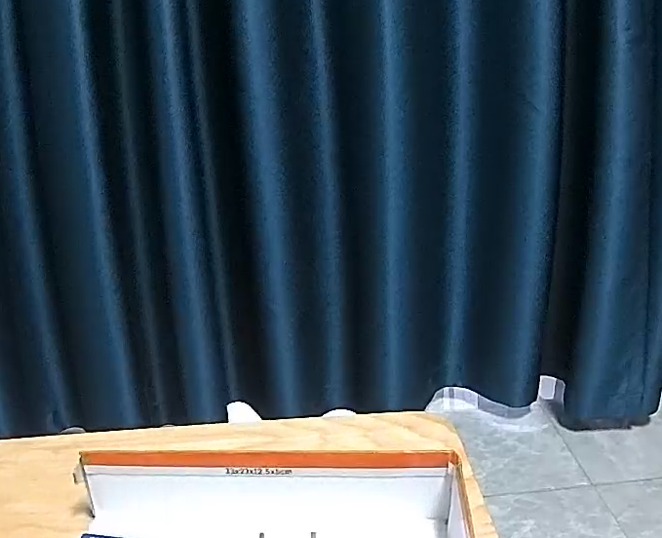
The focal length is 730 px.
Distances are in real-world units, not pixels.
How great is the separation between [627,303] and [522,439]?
280 millimetres

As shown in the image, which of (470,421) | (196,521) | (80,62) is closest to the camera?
(196,521)

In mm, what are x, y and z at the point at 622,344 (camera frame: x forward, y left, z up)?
(1091, -468, -102)

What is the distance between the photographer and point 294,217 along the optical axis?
3.423 ft

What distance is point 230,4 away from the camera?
3.093ft

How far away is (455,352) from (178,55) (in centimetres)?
63.6

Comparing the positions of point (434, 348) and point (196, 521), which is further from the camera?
point (434, 348)

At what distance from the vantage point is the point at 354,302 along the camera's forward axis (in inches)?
43.06

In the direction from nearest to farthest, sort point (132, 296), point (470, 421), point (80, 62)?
point (80, 62) → point (132, 296) → point (470, 421)

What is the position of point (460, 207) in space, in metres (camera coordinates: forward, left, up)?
(1.081, -0.194, 0.098)

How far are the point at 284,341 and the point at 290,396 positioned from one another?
93mm

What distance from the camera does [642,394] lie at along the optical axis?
112.0 cm

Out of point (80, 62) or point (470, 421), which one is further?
point (470, 421)

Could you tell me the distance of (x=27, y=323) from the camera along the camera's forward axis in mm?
1026

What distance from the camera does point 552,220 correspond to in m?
1.097

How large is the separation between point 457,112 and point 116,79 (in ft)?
1.584

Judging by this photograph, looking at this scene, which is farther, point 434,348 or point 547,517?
point 434,348

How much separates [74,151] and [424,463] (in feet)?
2.397

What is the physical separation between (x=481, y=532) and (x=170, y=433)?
24.5cm

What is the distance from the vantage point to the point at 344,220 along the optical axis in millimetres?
1061

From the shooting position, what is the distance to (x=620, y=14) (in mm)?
956

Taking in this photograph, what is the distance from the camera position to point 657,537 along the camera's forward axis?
2.866ft

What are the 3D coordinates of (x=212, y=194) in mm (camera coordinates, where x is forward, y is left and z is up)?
(1009, 165, 109)
